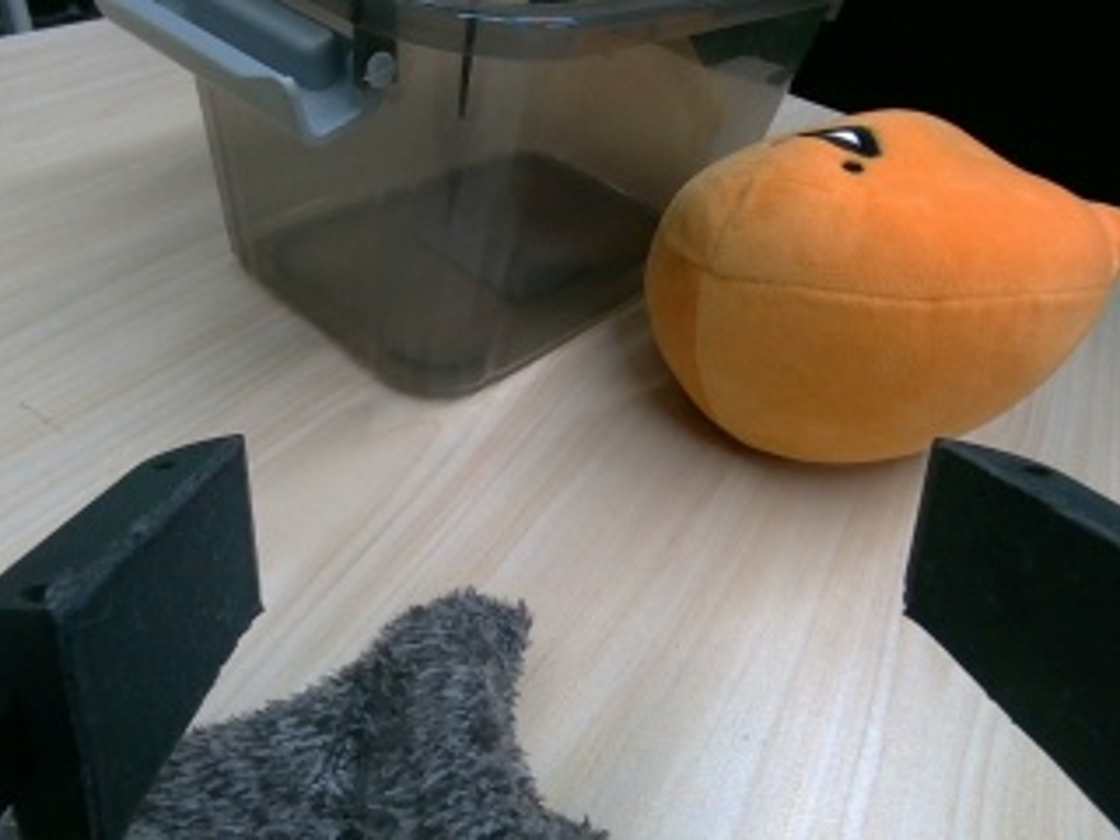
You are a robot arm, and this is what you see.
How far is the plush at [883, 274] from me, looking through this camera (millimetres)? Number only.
198
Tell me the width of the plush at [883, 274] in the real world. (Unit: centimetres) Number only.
11.7
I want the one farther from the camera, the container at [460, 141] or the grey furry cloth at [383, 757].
container
